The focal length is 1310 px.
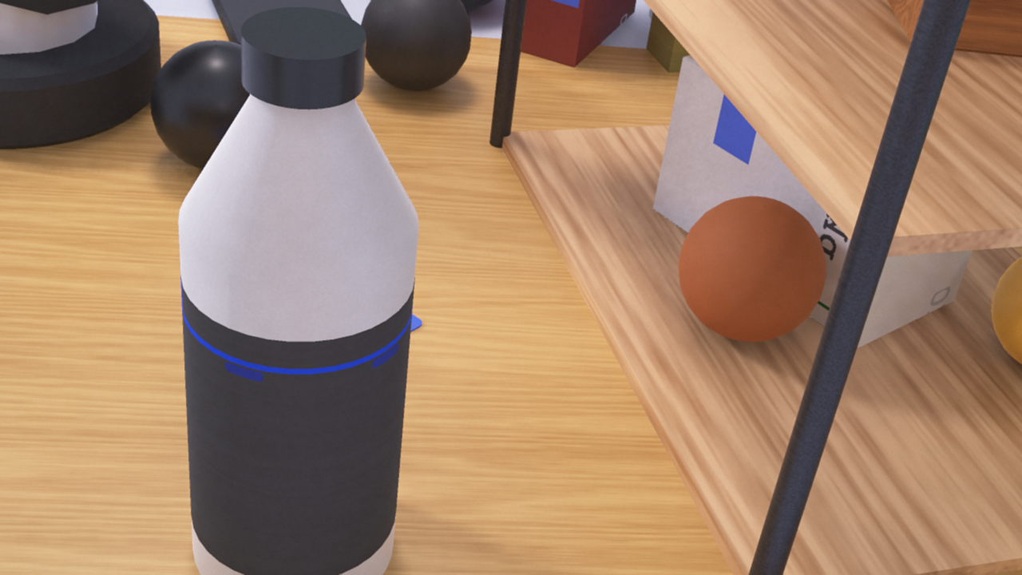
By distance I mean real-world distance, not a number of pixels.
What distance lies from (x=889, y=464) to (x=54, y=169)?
0.373 metres

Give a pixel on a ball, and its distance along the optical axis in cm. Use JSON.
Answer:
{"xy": [198, 99], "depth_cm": 55.6}

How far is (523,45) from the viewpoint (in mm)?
730

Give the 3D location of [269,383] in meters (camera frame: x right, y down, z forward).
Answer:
(-0.063, 0.025, 0.340)

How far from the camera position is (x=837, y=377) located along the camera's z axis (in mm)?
353

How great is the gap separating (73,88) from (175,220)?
0.275ft

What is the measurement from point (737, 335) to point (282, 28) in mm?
246

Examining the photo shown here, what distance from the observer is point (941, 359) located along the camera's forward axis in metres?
0.526

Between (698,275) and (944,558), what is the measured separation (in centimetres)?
13.4

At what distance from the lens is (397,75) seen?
0.656 meters

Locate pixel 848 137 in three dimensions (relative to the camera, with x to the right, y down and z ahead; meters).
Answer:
(0.097, -0.043, 0.378)

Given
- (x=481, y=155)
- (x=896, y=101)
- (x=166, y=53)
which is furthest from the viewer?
(x=166, y=53)

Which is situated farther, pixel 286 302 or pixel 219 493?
pixel 219 493

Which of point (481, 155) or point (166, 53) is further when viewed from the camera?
point (166, 53)

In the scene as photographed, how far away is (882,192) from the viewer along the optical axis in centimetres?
32.1

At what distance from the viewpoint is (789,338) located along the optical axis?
0.526 m

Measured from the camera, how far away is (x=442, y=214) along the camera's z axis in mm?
586

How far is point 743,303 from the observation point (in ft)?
1.602
